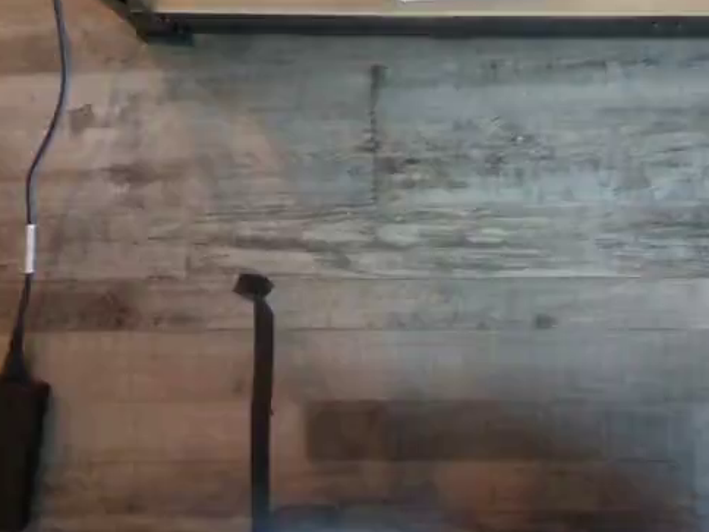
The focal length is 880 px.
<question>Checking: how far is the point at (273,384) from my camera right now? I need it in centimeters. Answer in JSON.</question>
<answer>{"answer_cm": 83.0}</answer>
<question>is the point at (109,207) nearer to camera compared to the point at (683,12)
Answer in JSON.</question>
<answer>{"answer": false}</answer>
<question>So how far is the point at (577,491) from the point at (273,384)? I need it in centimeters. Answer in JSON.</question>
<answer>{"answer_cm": 29.4}</answer>
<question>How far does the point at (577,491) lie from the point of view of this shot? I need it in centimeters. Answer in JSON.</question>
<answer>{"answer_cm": 79.5}</answer>
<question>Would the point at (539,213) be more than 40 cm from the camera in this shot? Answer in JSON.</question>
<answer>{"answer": true}</answer>
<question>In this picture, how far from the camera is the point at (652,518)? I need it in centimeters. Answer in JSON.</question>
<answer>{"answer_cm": 78.6}</answer>
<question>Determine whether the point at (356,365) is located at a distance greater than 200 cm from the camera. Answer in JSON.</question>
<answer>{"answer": false}</answer>
